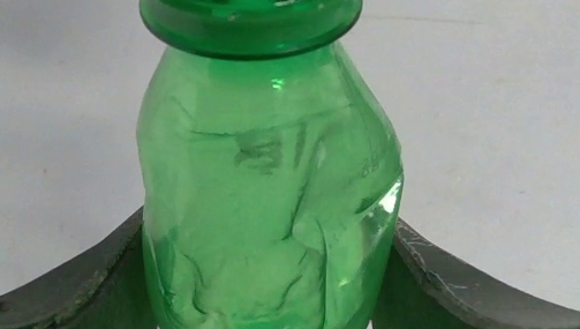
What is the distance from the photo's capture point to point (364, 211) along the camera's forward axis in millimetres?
95

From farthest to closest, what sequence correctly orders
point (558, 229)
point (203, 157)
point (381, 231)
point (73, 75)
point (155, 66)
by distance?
point (73, 75)
point (155, 66)
point (558, 229)
point (381, 231)
point (203, 157)

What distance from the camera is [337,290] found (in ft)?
0.312

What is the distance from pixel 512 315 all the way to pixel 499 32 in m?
0.279

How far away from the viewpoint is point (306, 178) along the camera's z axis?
8.3cm

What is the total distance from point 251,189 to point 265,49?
0.023m

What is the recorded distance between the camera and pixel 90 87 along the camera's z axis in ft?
1.453

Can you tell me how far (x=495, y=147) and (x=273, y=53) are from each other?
25.9cm

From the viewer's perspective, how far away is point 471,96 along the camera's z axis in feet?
1.011

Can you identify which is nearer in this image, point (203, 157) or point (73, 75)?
point (203, 157)

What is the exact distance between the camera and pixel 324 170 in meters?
0.084

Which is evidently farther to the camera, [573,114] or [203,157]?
[573,114]

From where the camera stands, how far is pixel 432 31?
12.71 inches

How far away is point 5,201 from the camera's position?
0.470 metres

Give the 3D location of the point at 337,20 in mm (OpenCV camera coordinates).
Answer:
(7, -22, 74)

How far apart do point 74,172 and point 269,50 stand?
412 millimetres

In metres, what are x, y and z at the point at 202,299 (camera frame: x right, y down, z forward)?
(-0.016, 0.024, 0.090)

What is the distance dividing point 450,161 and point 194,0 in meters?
0.266

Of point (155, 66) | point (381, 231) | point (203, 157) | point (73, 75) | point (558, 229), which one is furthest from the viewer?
point (73, 75)

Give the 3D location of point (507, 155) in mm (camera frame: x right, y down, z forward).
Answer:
(129, -6, 295)

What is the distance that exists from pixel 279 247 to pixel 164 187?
22mm

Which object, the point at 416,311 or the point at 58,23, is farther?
the point at 58,23

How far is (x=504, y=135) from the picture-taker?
29.8 cm
